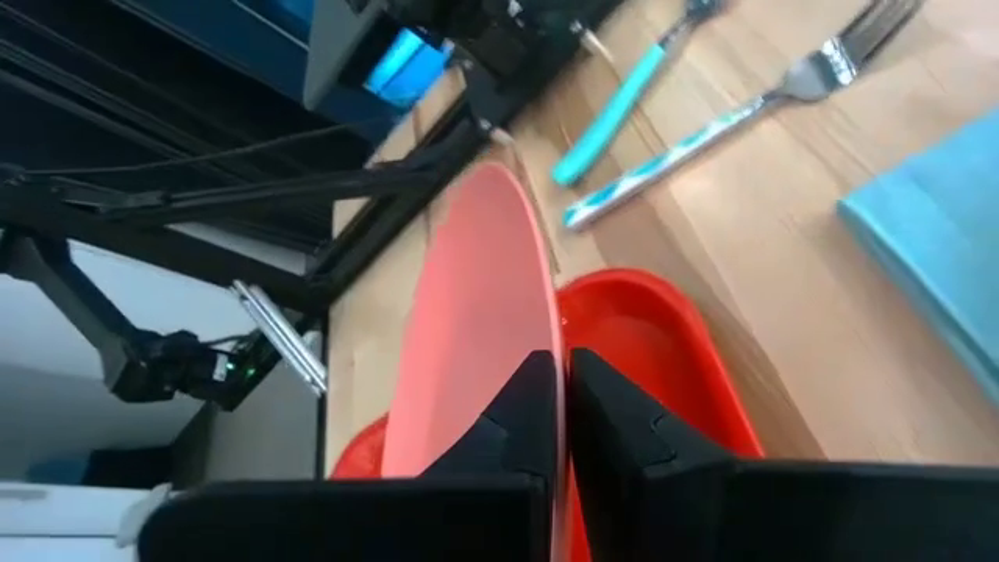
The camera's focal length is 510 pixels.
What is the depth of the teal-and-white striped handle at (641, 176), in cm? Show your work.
Actual span ≈ 13.8 cm
Opposite edges: (564, 224), (770, 97)
Span in the image = sqrt((770 - 564)^2 + (224 - 97)^2) = 242 px
Depth = focal length * actual span / span in the image = 510 * 13.8 / 242 = 29.1 cm
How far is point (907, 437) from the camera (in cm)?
17.9
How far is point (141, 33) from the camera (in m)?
1.981
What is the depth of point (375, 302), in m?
0.524
